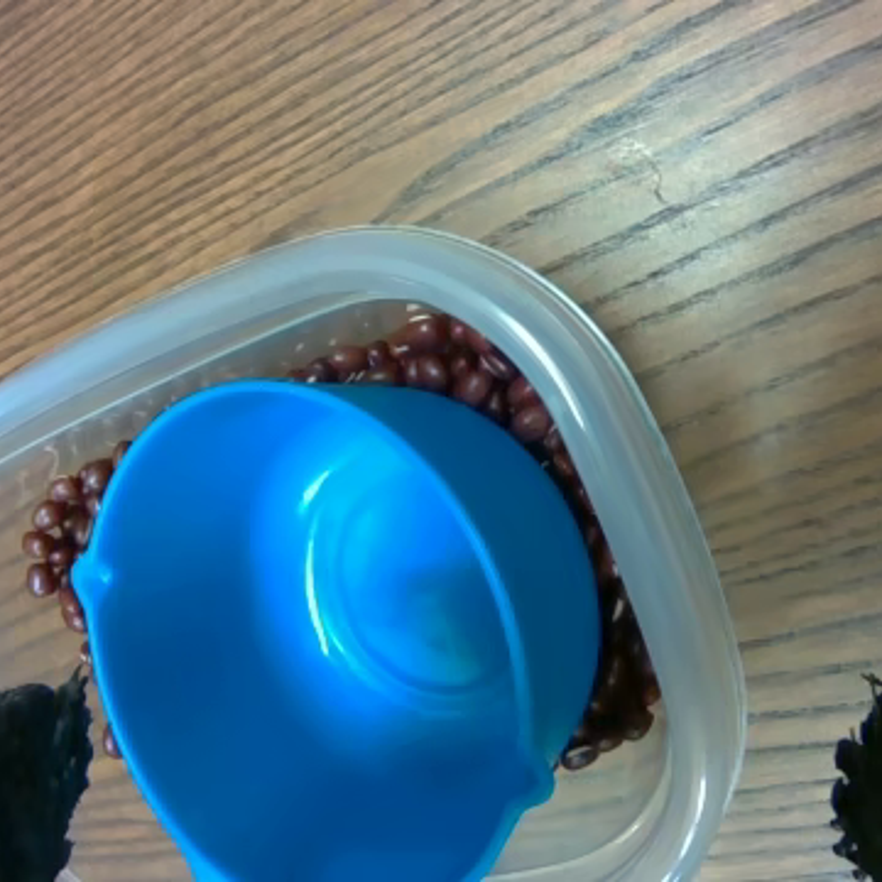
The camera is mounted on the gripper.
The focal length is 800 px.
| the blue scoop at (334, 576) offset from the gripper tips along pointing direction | 7.0 cm |
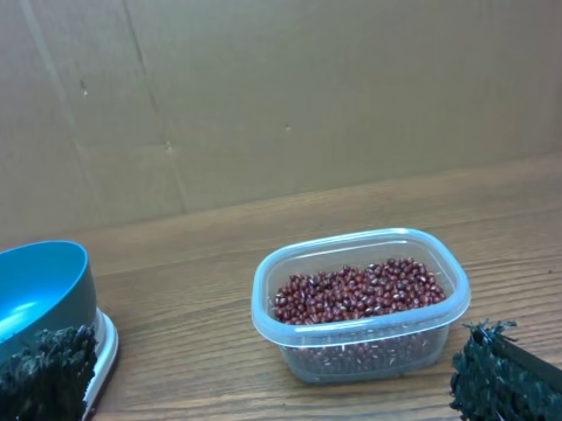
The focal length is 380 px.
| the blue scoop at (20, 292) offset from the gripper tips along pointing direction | 23.9 cm |
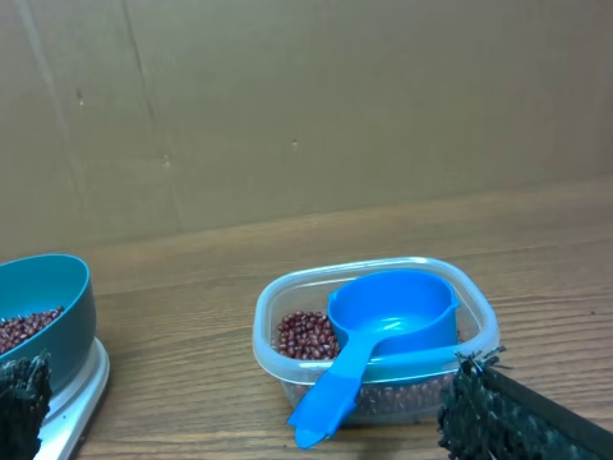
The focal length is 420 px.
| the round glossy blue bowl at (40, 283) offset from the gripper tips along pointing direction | 27.0 cm |
